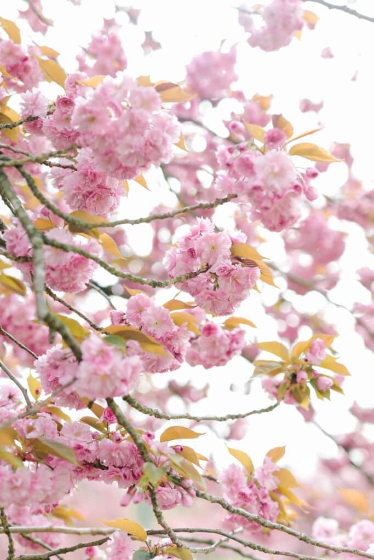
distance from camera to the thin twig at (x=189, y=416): 43 in
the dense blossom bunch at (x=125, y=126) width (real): 5 in
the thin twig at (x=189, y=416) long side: 8 in
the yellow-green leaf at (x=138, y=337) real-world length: 3 in
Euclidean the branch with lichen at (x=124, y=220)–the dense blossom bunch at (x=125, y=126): 5 in
